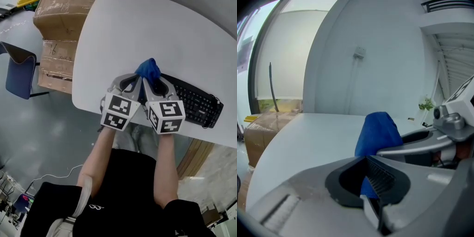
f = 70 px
Input: Pixel (335,121) closer than pixel (378,65)? Yes or no?
Output: Yes.
Input: Can you tell how far pixel (327,102) is from the camera? No need to be exact.
Output: 54 cm.
Input: What's the distance from my viewpoint to pixel (375,95)? No need to be exact.
Output: 64 cm.
Input: From where this photo was taken, how far away is pixel (420,67)? No need to be exact.
Output: 64 cm.
Input: Which one is less deep in the scene, pixel (317,109) or pixel (413,139)?
Output: Pixel (413,139).
